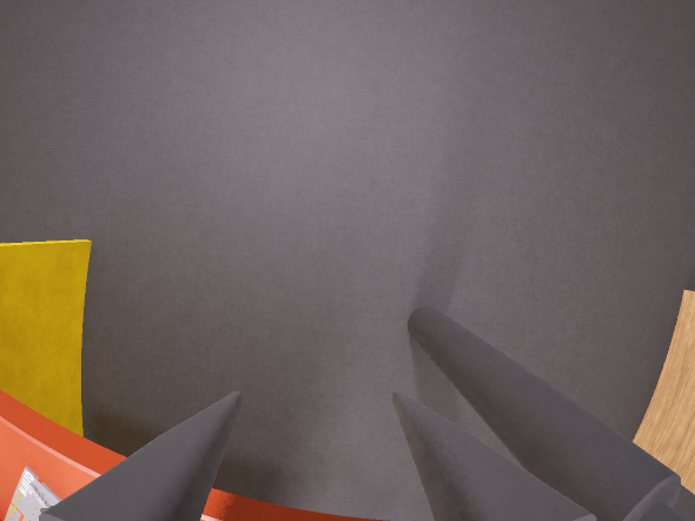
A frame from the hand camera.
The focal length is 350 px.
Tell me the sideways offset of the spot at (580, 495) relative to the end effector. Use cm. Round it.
21 cm right
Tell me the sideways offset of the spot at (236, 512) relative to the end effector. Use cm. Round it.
5 cm left
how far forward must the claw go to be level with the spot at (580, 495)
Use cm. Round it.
3 cm
